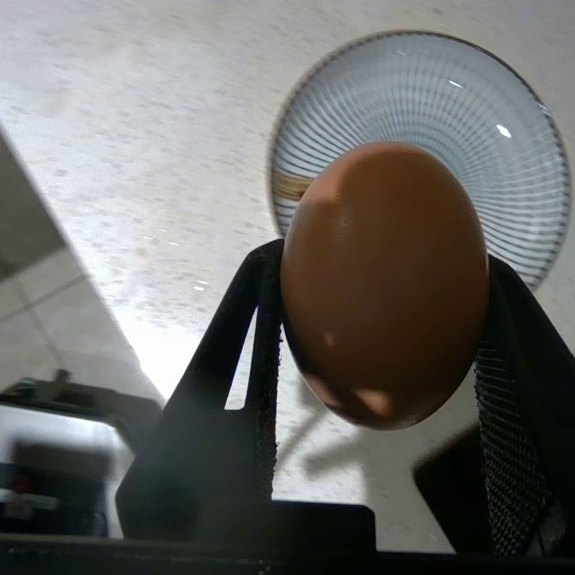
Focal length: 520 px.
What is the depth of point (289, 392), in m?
0.313
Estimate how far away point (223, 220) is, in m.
0.314
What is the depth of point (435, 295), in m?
0.090
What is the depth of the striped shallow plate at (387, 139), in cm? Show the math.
Actual size ≈ 18.0 cm
Opposite edges: (278, 117), (571, 178)
Size in the image = √((571 - 278)² + (178 - 117)²) = 299 px
Depth = focal length × actual size / size in the image = 520 × 18.0 / 299 = 31.3 cm
